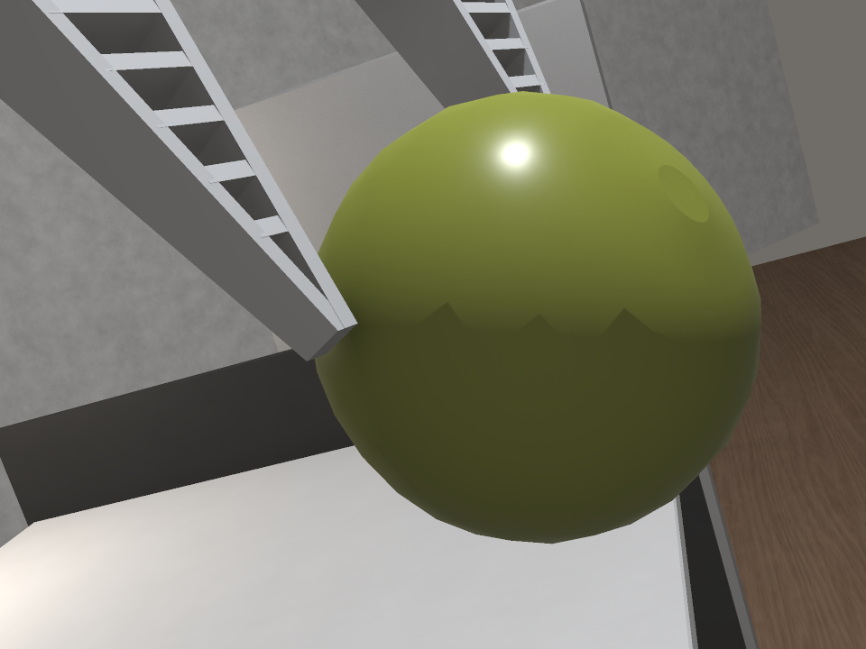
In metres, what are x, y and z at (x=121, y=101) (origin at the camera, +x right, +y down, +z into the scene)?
(-0.046, -0.033, 0.146)

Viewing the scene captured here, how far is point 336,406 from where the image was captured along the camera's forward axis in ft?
0.560

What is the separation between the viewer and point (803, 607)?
5.658 ft

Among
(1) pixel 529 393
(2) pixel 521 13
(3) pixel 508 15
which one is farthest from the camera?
(2) pixel 521 13

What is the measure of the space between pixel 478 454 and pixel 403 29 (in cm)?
12.4

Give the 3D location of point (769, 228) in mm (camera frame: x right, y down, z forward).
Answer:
(1604, -457, 4735)

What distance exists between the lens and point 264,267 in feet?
0.498

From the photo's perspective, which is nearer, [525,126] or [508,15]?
[525,126]

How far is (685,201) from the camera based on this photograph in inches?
6.32

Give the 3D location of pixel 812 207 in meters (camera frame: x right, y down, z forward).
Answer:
(1.859, -0.572, 4.872)

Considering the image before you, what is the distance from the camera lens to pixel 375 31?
373.2 cm

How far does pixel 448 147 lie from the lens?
0.159m

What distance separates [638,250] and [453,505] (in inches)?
2.02

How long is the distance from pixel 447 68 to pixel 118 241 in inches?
127.65

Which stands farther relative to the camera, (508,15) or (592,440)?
(508,15)

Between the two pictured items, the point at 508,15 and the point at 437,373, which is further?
the point at 508,15

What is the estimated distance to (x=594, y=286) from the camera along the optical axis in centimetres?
14.5

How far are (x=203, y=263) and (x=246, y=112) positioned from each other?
1202 mm

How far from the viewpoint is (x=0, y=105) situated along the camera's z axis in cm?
311.6

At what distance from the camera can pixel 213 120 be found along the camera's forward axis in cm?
15.6

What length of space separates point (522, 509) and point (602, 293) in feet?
0.125

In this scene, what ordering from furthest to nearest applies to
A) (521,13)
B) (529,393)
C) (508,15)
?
1. (521,13)
2. (508,15)
3. (529,393)

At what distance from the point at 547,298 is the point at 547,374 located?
11 millimetres
